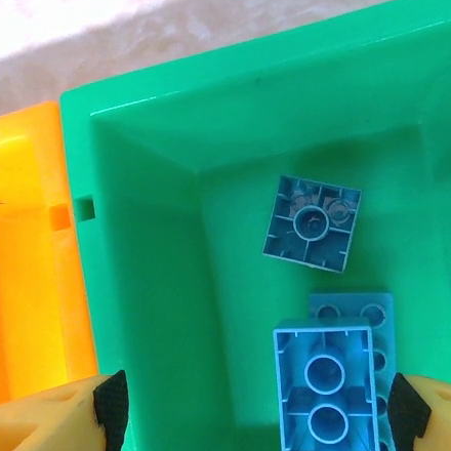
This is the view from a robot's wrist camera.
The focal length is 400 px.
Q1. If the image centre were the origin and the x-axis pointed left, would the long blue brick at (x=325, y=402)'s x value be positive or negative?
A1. negative

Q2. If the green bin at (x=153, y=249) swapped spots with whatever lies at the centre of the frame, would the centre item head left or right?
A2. left

